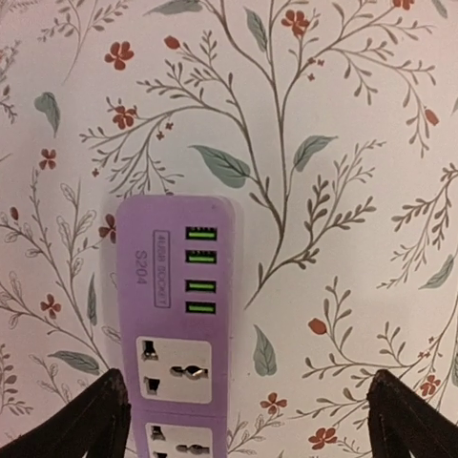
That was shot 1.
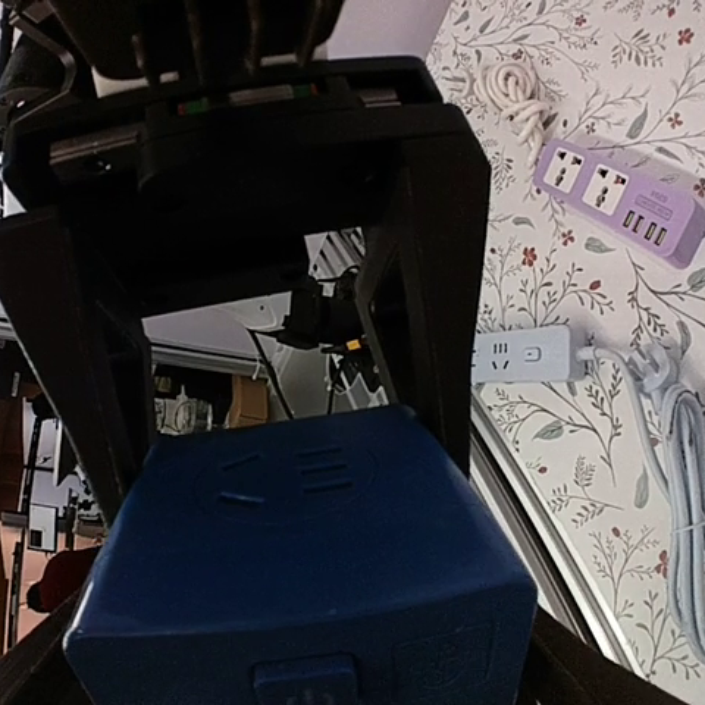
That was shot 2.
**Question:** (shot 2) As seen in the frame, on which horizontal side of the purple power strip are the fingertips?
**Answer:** Left.

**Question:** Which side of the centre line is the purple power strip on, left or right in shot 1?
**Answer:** Left.

